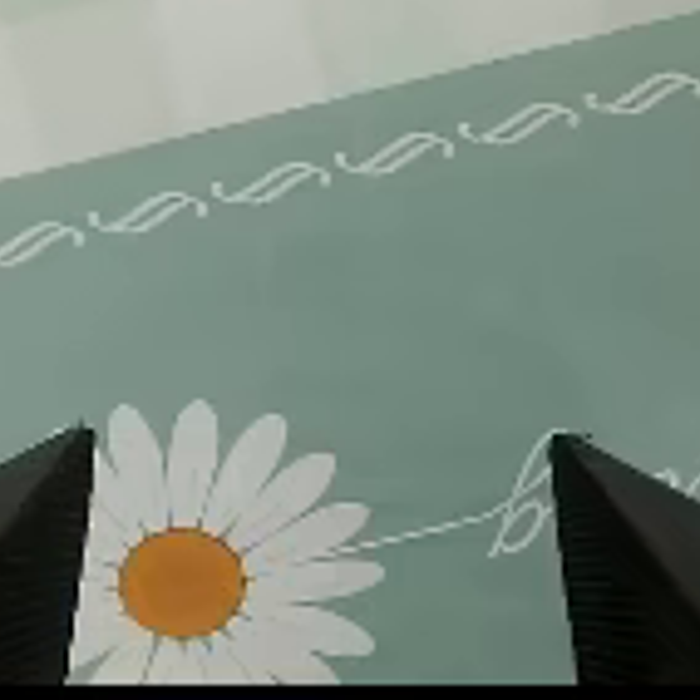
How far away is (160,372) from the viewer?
1.111 feet

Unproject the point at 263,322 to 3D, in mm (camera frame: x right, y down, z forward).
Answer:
(-24, -8, 336)

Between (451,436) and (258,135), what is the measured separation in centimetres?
10.5

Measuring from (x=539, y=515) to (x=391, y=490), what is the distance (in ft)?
0.150

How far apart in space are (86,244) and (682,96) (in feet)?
0.554

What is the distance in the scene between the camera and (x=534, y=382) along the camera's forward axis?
13.67 inches

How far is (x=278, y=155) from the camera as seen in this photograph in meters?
0.321

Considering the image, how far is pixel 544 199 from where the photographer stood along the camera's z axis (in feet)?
1.082

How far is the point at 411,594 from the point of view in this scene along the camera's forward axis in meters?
0.367

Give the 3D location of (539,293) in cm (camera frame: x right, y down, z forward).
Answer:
(5.4, -1.6, 33.8)

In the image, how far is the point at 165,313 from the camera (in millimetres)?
333

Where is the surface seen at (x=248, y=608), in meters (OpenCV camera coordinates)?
(-0.031, 0.079, 0.365)

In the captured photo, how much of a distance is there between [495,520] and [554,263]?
0.081m

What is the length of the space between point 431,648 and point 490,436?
0.072 metres

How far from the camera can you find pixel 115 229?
324 millimetres

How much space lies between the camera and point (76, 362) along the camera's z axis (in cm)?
33.6

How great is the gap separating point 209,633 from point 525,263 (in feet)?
0.486

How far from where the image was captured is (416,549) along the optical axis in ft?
1.188
